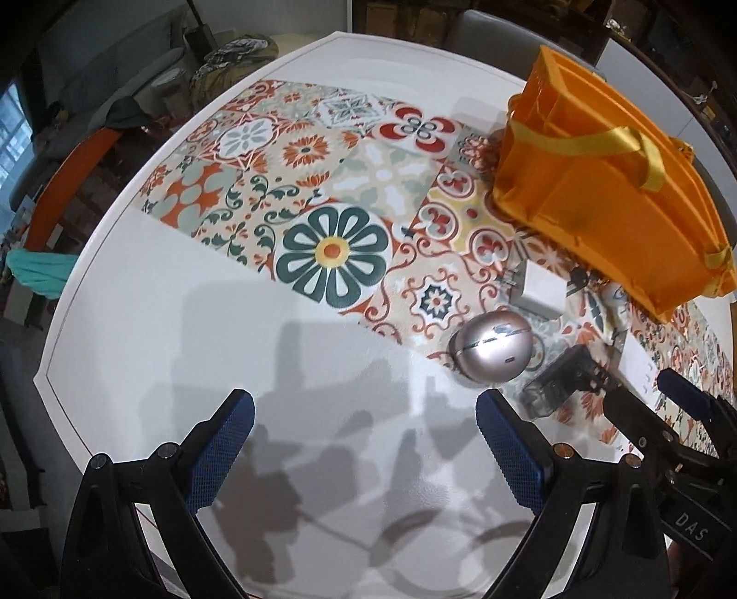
- Which sits in front relative to the camera, the spot at (x=427, y=161) or the spot at (x=396, y=462)?
- The spot at (x=396, y=462).
- Estimate the distance that separates the spot at (x=559, y=149) and the spot at (x=282, y=300). Use cm.
- 24.4 centimeters
- Which one is less deep in the scene, the spot at (x=499, y=206) or the spot at (x=559, y=149)?
- The spot at (x=559, y=149) is nearer.
- What's the camera's distance to the spot at (x=282, y=300)? Use cm.
- Roughly 21.5 centimeters.
- what is distance of the spot at (x=399, y=268) to the camera
Use cm.
- Close to 22.5 centimeters.
